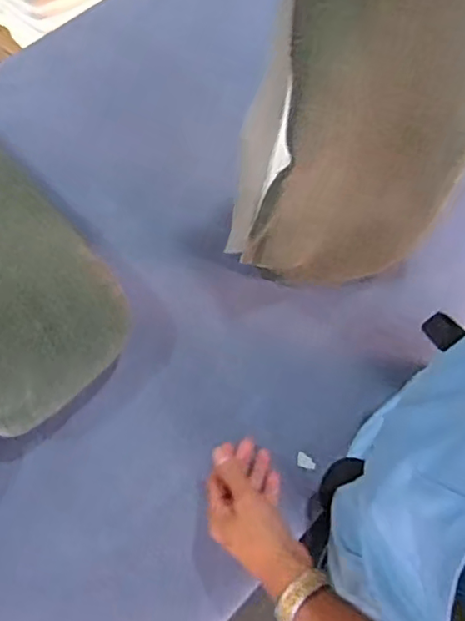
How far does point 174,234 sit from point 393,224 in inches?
10.92

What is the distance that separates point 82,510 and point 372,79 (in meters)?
0.538

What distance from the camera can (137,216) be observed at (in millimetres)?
752

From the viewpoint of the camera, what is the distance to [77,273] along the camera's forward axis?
657 millimetres

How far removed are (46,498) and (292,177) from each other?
43.1 centimetres

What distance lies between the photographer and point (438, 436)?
37.4 centimetres

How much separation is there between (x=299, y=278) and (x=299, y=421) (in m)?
0.171

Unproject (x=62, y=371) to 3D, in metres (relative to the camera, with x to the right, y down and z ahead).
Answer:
(-0.185, 0.063, 0.629)

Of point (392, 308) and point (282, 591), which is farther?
point (392, 308)

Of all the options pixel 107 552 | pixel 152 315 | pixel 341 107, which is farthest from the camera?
pixel 152 315

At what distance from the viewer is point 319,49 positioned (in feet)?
1.665

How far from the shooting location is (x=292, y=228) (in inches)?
25.48

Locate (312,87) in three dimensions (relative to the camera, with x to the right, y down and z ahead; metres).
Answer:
(0.077, -0.213, 0.524)

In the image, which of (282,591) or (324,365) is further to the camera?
(324,365)

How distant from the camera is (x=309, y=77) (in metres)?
0.518

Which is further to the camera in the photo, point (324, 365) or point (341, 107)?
point (324, 365)

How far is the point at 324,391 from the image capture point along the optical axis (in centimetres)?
73.0

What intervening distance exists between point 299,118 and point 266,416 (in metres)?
0.350

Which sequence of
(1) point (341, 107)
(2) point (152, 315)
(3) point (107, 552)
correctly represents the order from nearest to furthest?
(1) point (341, 107) → (3) point (107, 552) → (2) point (152, 315)

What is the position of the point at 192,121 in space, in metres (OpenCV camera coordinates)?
(-0.058, -0.274, 0.793)

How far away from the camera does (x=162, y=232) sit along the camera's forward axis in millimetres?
752

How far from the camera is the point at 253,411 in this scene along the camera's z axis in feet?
2.318

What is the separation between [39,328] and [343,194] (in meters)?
0.366
